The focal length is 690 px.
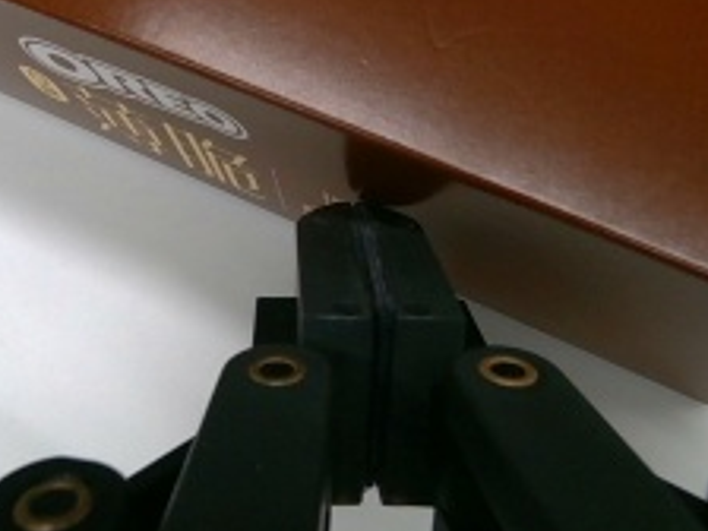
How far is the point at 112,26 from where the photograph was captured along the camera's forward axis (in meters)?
0.089

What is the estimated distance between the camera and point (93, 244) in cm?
13.7

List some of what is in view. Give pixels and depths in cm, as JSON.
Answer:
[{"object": "box", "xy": [573, 61], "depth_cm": 8.7}]

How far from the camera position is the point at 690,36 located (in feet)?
0.286

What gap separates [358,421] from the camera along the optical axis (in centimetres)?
7.8

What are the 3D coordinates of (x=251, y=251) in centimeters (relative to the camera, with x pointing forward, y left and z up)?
(13.7, 2.1, 0.3)

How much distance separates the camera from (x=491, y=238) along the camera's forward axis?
8.4 centimetres

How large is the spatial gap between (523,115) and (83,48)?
6.2cm

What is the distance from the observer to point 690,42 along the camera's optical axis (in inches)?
3.43

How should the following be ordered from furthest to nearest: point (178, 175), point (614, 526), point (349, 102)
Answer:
1. point (178, 175)
2. point (349, 102)
3. point (614, 526)

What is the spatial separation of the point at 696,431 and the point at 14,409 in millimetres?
127

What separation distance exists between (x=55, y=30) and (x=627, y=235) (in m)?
0.079

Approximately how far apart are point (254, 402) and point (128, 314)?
77 mm

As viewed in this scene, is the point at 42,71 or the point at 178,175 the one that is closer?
the point at 42,71

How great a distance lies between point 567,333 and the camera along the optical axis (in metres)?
0.110

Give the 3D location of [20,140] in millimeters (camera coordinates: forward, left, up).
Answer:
(142, 73, 27)

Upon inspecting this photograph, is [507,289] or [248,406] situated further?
[507,289]

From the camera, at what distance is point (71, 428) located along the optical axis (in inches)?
5.06
